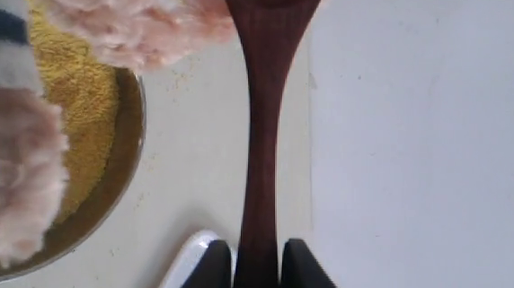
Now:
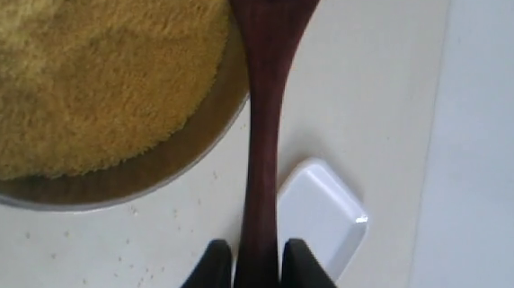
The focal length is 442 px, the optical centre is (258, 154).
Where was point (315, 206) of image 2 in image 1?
hidden
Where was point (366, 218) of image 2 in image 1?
hidden
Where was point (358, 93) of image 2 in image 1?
[239, 172]
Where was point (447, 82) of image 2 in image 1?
[316, 159]
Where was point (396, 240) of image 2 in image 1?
out of view
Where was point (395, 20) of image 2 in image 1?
hidden
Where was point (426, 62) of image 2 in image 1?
[295, 143]
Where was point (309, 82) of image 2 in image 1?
[193, 167]
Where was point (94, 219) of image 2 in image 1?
out of view
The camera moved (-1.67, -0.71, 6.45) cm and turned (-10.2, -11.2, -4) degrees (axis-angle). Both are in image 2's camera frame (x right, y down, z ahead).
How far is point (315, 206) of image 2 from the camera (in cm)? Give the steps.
In image 1: hidden, so can't triangulate
Depth: about 40.4 cm
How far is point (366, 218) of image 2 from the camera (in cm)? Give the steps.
In image 1: hidden, so can't triangulate
Depth: about 48.3 cm
